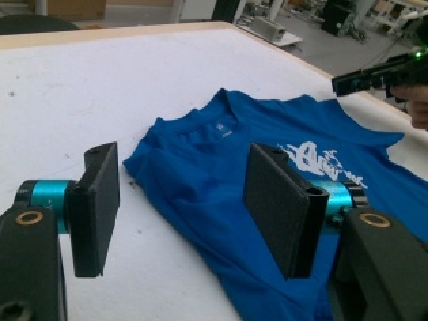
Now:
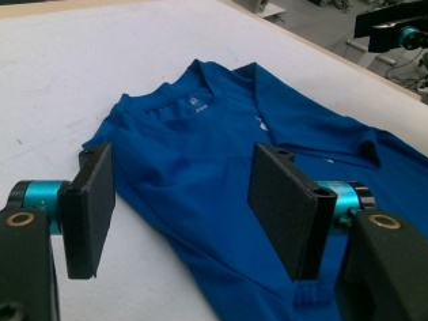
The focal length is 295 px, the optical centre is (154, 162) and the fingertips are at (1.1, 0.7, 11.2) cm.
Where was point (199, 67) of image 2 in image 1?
[224, 95]
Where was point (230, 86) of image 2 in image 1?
[253, 114]
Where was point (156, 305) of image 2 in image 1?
[189, 307]
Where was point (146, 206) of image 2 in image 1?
[180, 219]
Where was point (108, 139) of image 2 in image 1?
[148, 159]
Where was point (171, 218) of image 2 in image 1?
[204, 231]
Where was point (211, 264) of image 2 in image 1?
[237, 273]
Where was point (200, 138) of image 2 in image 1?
[226, 160]
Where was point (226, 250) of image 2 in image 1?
[252, 263]
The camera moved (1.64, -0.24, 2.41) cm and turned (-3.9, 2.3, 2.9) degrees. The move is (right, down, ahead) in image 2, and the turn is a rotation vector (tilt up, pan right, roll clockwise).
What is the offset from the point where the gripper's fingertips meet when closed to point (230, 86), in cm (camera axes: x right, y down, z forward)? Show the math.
Same point in image 1: (253, 114)
Lens distortion: small
Without the rotation = (253, 114) rotated by (3.9, -2.3, -2.9) degrees = (238, 89)
Parallax in x = 238 - 230 = 8 px, too small to triangulate
Depth by eye ≈ 33.2 cm
Right of the camera = (x - centre x) * depth / focal length = (230 - 154) * 33.2 / 295 = 8.6 cm
Down from the camera = (y - centre y) * depth / focal length = (86 - 162) * 33.2 / 295 = -8.6 cm
Offset = (right, down, depth) - fingertips = (8.6, -8.6, 33.2) - (1.1, 0.7, 11.2) = (7.5, -9.3, 22.0) cm
Between the fingers? no
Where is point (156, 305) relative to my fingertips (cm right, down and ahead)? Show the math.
Same point in image 1: (189, 307)
Lens distortion: small
Without the rotation = (189, 307) rotated by (3.9, -2.3, -2.9) degrees = (183, 281)
Parallax in x = 183 - 156 = 27 px
Pixels from centre = 183 - 154 = 29 px
Depth = (focal length * move right - pixels from centre * move ahead) / parallax = (295 * 1.64 - 29 * 2.41) / 27 = (483.8 - 69.89) / 27 = 413.91 / 27 = 15.3 cm
Right of the camera = (x - centre x) * depth / focal length = (156 - 154) * 15.3 / 295 = 0.1 cm
Down from the camera = (y - centre y) * depth / focal length = (305 - 162) * 15.3 / 295 = 7.4 cm
Offset = (right, down, depth) - fingertips = (0.1, 7.4, 15.3) - (1.1, 0.7, 11.2) = (-1.0, 6.7, 4.1) cm
Between the fingers? no
